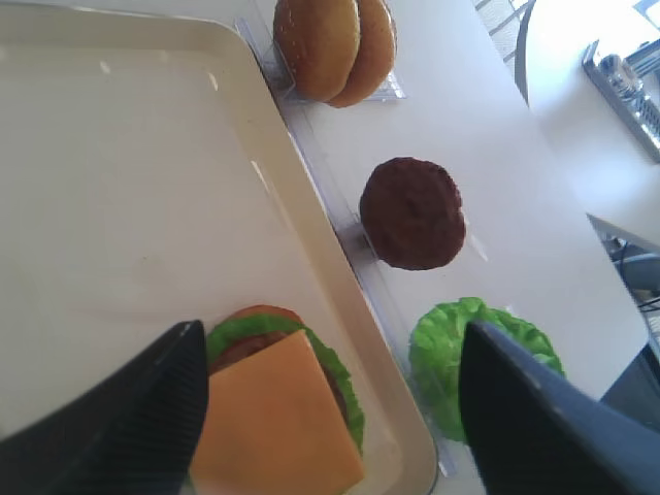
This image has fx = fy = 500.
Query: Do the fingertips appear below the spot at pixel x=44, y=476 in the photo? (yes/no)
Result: No.
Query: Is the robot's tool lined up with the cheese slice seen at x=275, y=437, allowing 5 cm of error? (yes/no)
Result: No.
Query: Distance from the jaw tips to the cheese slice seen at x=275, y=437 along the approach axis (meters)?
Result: 0.095
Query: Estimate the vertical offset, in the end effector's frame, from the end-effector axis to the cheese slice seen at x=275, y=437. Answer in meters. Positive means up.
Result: -0.121
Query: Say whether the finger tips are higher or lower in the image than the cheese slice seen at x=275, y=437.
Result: Higher.
